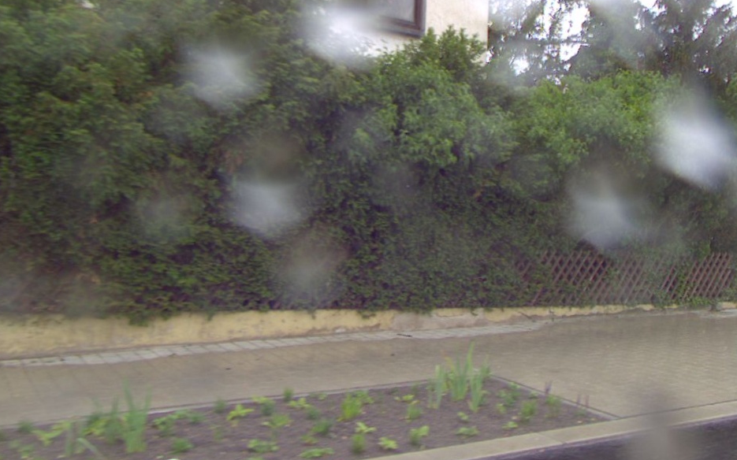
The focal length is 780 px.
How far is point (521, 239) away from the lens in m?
10.5

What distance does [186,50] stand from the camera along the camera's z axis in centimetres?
813

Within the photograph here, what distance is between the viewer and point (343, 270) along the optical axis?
369 inches

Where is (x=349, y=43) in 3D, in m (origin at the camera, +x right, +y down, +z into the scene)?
(-0.22, -2.06, 8.92)

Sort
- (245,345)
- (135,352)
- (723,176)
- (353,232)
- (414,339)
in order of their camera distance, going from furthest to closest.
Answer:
(723,176), (414,339), (353,232), (245,345), (135,352)

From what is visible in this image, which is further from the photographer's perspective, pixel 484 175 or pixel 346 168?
pixel 484 175

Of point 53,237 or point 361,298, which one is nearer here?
point 53,237

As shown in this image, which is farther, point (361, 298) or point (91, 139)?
point (361, 298)

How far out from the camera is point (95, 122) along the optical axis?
7.10 m

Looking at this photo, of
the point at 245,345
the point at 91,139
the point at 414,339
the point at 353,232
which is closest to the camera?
the point at 91,139

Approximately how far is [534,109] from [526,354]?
3220 mm

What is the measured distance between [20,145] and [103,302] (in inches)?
72.9

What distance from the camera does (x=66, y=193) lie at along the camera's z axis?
740 cm

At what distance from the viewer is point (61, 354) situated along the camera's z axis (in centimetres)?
778

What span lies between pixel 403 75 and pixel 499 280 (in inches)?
123

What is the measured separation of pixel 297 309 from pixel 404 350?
1520 millimetres

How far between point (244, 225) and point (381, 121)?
1850 mm

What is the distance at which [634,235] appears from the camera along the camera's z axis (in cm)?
1191

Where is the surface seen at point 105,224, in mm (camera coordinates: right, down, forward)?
(-2619, -51, 7806)

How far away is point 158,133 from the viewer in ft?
25.0

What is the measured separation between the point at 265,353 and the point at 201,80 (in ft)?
9.87

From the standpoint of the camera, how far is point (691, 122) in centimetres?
1105

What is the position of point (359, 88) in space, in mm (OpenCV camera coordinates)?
(-105, -1529, 8724)
